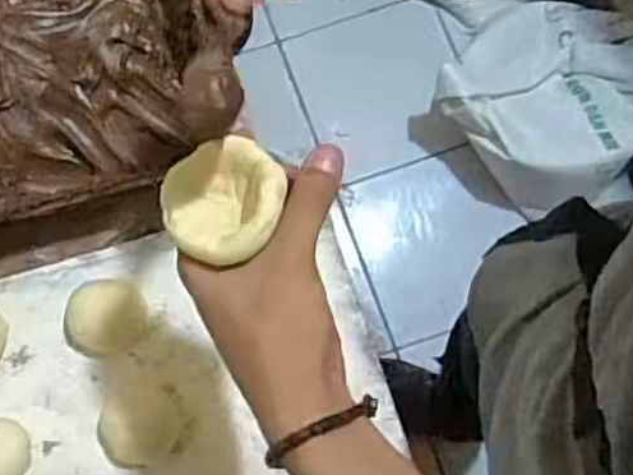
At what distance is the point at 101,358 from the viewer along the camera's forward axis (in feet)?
2.006

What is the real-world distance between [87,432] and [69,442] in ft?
0.049

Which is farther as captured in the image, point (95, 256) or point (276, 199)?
point (95, 256)

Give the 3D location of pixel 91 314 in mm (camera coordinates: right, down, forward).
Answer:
(-171, 59, 611)

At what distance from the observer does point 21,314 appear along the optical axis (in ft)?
1.976

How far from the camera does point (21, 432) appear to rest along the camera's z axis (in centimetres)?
59.4

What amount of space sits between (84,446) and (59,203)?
18.9cm

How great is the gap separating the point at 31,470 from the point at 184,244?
0.964 ft

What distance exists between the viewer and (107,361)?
2.008 feet

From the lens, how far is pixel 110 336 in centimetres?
61.2

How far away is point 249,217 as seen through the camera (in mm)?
386

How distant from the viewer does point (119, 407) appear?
24.07 inches

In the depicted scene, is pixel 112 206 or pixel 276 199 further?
pixel 112 206

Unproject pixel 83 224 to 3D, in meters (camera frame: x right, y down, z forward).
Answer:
(-0.185, -0.010, 0.636)

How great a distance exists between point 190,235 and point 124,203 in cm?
25.8

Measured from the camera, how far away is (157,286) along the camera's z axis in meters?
0.615

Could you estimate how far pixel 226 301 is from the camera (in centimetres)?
38.6

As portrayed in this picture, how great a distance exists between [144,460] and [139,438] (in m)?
0.016

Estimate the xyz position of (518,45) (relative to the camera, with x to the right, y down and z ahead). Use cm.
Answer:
(9.8, -9.5, 41.2)

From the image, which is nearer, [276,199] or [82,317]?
[276,199]

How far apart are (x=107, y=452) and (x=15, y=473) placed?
2.67 inches
